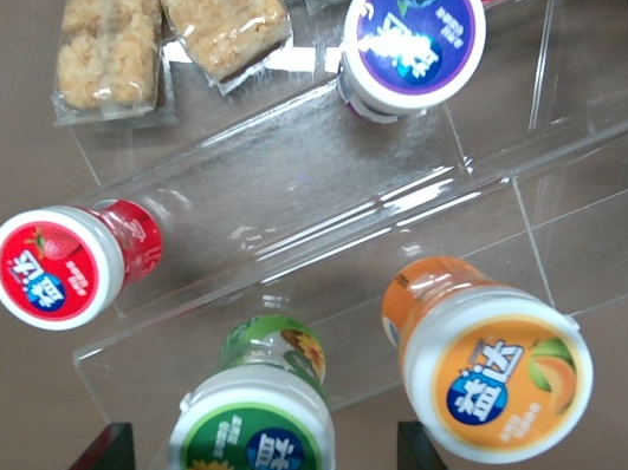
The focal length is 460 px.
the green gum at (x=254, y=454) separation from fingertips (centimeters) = 1.3
